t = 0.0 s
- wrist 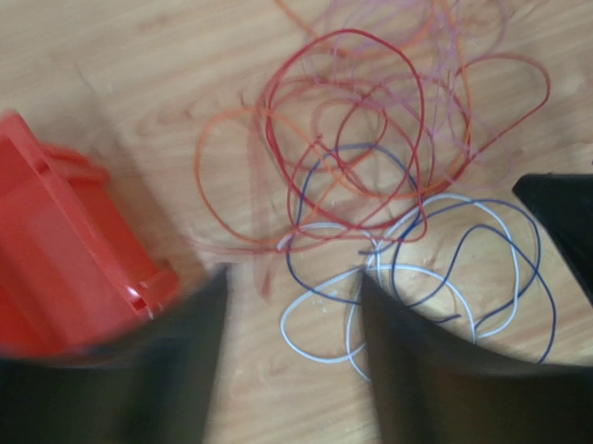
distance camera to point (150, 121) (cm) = 28.9
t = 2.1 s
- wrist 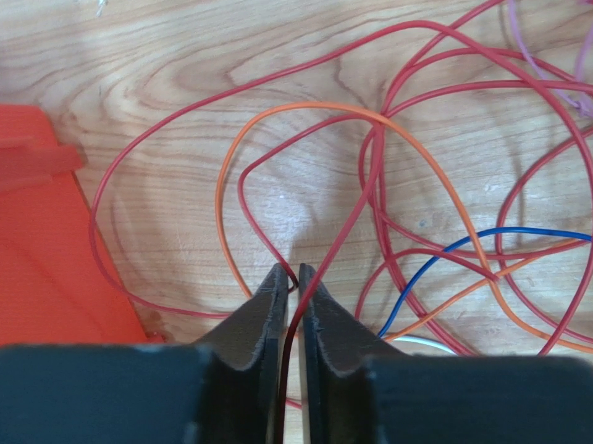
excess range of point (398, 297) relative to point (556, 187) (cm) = 2.1
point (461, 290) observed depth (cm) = 15.0
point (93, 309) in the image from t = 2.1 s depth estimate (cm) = 15.7
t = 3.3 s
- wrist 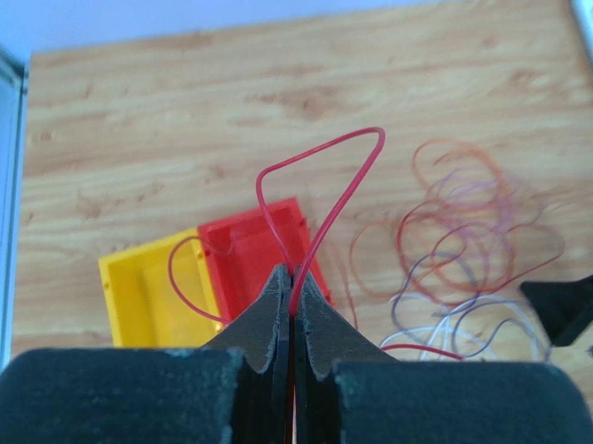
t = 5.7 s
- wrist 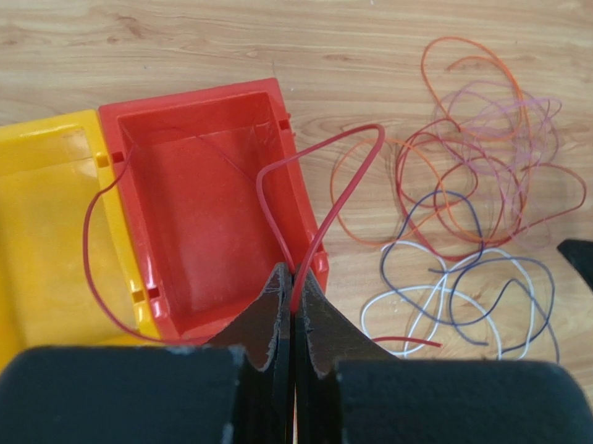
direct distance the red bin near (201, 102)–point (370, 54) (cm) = 19.7
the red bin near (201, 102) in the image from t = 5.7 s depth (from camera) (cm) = 26.8
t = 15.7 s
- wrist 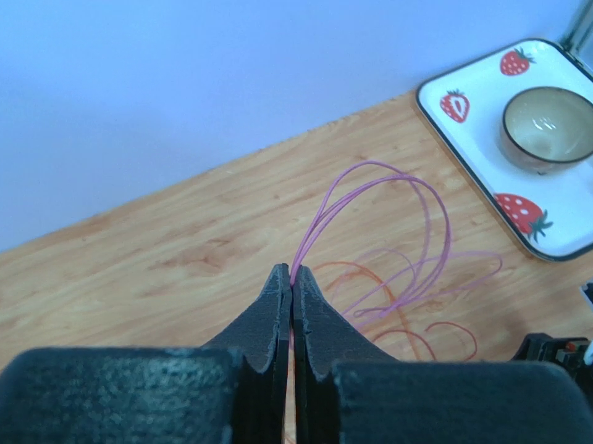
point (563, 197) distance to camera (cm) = 56.8
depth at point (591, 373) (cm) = 32.3
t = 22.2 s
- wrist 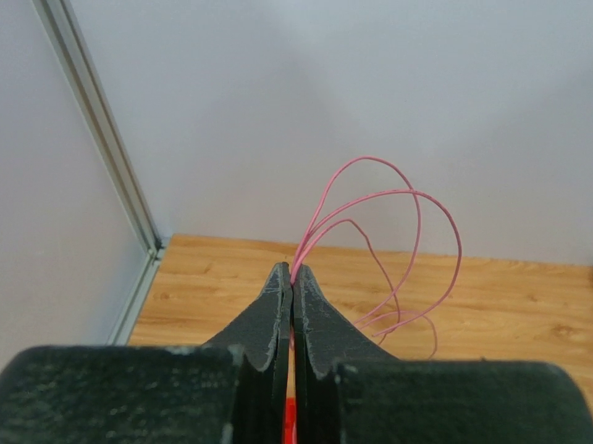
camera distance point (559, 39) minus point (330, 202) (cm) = -23.9
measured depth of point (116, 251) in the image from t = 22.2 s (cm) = 72.6
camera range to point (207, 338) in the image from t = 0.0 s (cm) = 9.8
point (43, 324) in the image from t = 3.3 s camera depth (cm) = 52.3
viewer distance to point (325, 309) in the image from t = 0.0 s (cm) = 30.2
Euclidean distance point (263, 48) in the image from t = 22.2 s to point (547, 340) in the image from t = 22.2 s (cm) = 65.2
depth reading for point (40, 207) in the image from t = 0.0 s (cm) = 28.6
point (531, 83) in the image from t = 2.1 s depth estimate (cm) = 12.7
